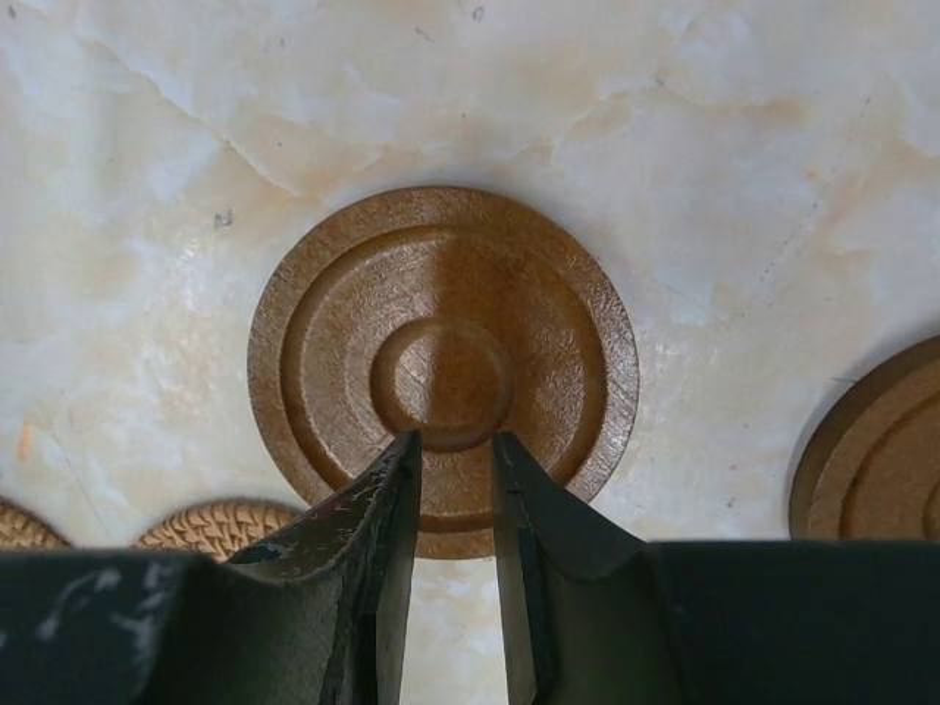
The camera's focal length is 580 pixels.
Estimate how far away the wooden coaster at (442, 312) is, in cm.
16.4
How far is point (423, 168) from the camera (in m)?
0.156
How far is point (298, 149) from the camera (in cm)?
15.7
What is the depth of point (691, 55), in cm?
14.4
